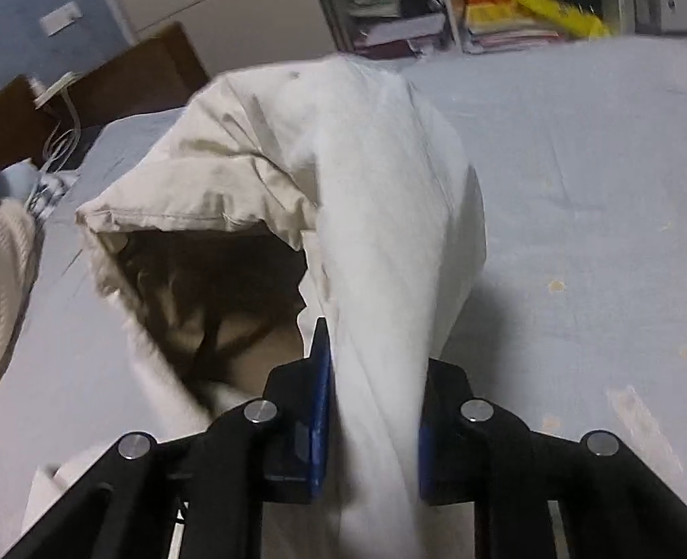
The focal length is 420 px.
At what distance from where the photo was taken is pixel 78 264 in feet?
2.10

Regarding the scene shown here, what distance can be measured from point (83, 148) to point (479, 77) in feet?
3.85

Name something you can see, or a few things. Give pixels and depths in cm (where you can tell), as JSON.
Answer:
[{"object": "light blue bed sheet", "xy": [640, 195], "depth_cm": 30.3}, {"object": "hood", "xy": [301, 167]}]

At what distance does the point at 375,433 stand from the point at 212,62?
1.63m

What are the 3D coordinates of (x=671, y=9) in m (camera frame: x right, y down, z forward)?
(1.224, -0.969, 0.934)

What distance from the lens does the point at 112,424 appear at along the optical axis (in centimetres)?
37.7

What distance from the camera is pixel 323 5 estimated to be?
108.1 cm

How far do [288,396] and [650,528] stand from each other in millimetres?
75

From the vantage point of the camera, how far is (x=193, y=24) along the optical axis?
126.2 centimetres

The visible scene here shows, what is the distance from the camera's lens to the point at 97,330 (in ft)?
1.62

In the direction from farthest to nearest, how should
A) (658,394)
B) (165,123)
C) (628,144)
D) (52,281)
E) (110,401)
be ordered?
(165,123) > (52,281) > (110,401) > (628,144) > (658,394)

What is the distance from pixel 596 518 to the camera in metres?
0.05

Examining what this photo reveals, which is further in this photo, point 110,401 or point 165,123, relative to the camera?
point 165,123

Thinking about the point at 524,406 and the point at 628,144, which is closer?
the point at 524,406

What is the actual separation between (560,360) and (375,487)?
0.744 feet

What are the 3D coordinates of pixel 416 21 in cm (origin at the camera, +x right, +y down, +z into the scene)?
(25.2, -90.6, 125.3)

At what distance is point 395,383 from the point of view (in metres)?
0.09

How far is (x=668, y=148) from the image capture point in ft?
1.03
